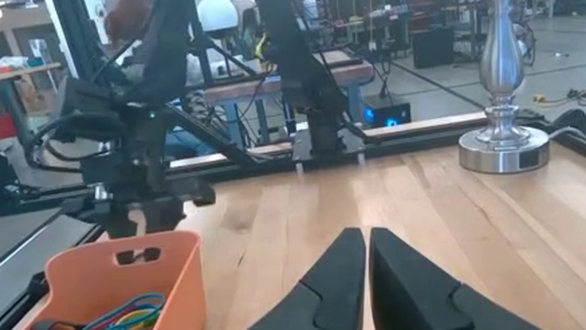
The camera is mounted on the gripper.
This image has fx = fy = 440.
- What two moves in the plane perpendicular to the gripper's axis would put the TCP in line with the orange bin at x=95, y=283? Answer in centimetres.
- Left by 22cm; down by 17cm
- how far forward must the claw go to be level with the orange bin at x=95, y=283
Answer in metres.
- 0.25m
